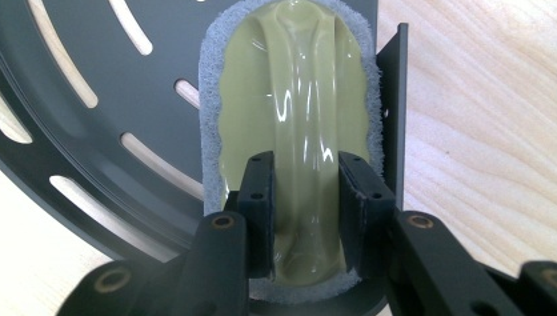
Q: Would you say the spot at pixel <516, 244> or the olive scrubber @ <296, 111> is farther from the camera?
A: The spot at pixel <516, 244>
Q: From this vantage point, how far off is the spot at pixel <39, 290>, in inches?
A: Around 6.2 in
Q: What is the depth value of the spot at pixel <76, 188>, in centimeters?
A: Around 15.4 cm
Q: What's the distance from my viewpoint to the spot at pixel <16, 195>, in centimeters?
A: Around 15.5 cm
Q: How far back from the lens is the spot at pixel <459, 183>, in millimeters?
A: Around 150 mm
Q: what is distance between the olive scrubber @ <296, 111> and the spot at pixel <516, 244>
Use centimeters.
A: Around 14.6 cm
